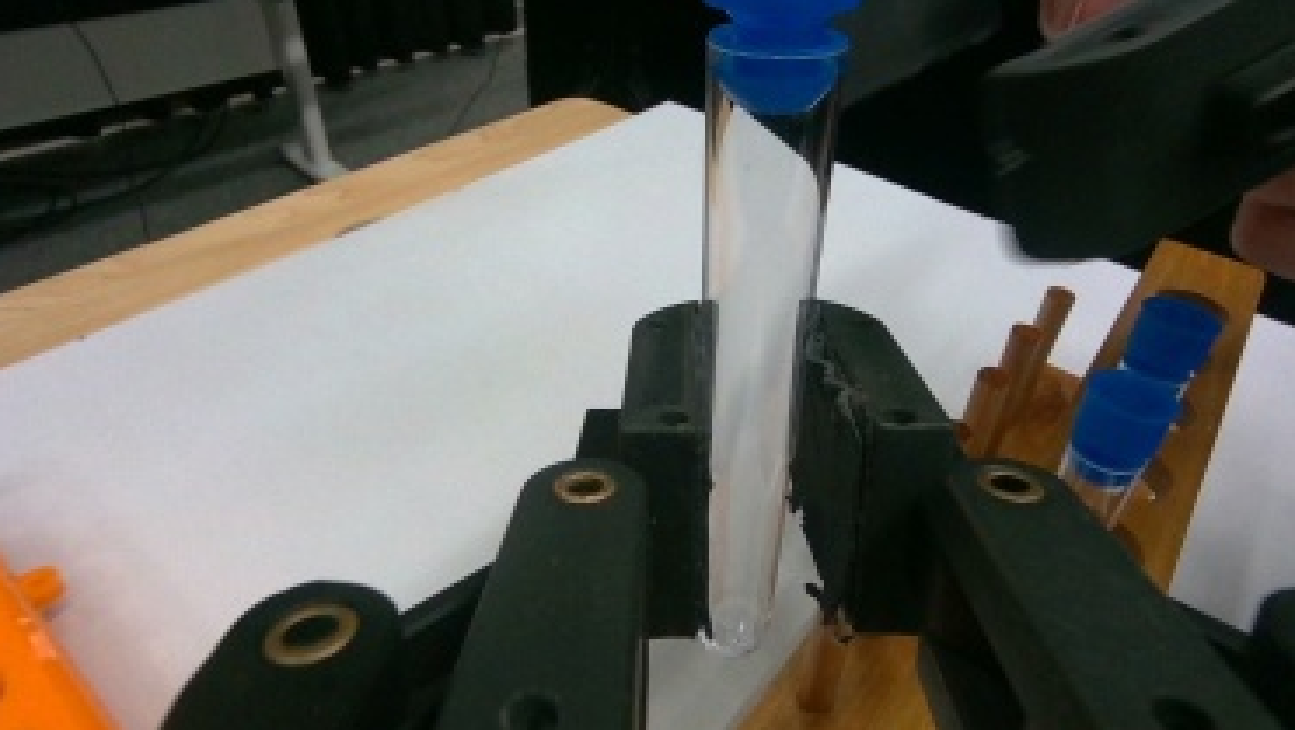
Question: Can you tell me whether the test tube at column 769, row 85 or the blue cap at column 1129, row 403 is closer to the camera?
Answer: The test tube

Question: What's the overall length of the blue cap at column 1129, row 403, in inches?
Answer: 0.9 in

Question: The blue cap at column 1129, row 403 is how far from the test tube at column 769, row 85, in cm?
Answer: 11.6 cm

